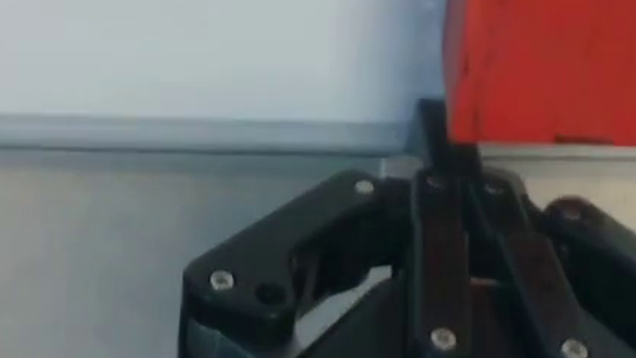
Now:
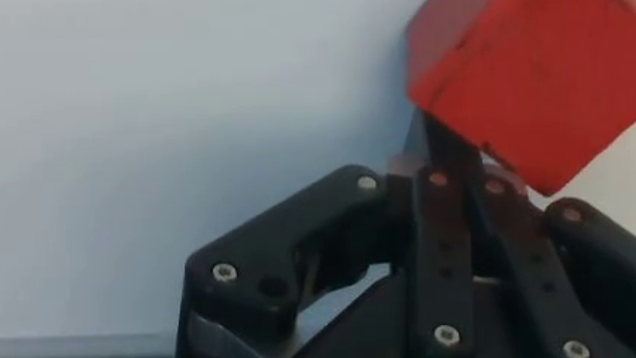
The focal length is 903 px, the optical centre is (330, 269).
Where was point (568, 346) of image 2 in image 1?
moved
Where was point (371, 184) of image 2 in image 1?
moved
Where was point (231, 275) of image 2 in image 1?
moved
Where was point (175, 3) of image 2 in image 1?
out of view
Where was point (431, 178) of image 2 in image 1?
moved
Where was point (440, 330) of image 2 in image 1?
moved
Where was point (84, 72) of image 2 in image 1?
out of view
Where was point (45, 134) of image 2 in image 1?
out of view
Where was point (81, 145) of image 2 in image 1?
out of view
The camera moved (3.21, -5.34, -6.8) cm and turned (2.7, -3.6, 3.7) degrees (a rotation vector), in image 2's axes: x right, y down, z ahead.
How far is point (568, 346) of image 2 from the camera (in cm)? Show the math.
Match in image 1: it moved, so can't triangulate
Estimated depth ≈ 13.7 cm
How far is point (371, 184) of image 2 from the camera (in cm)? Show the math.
Match in image 1: it moved, so can't triangulate
Estimated depth ≈ 18.8 cm
